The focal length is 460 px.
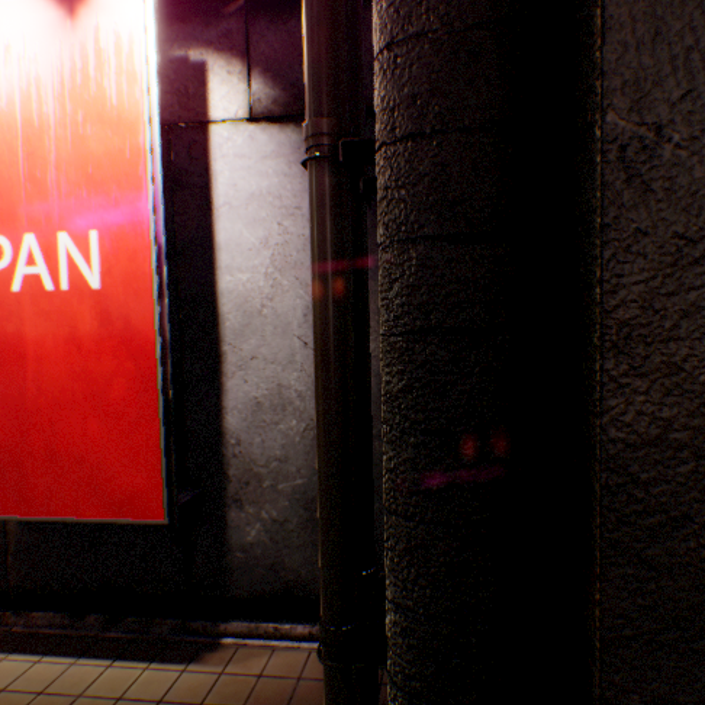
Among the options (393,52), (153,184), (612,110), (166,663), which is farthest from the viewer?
(166,663)

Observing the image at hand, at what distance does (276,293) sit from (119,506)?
2.26 meters

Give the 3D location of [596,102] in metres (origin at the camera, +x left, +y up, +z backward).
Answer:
(-0.77, 0.79, -1.40)

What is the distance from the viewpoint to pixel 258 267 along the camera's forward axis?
4.47 metres

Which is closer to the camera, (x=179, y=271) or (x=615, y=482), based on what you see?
(x=615, y=482)

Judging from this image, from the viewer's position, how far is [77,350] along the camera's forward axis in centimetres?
411

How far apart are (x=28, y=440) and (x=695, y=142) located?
16.3ft

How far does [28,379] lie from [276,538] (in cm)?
258

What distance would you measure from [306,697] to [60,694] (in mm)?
2026

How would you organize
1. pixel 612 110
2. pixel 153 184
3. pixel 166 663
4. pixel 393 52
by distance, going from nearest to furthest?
pixel 612 110 → pixel 393 52 → pixel 153 184 → pixel 166 663

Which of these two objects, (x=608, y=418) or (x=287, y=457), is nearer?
(x=608, y=418)

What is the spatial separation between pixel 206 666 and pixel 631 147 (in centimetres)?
488

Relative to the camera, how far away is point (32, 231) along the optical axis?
163 inches

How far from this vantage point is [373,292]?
4261 millimetres

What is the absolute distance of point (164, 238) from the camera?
12.9 feet

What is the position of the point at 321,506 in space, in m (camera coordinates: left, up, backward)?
(0.15, -0.79, -2.37)

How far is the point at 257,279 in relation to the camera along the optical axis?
14.7 ft

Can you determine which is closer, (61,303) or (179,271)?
(61,303)

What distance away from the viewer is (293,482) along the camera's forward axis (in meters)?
4.50

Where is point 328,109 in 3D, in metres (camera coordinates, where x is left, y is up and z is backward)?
(0.10, 1.16, -2.25)

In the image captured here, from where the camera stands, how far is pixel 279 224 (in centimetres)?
440

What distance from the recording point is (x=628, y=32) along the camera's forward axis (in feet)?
4.35

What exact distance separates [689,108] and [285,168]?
141 inches
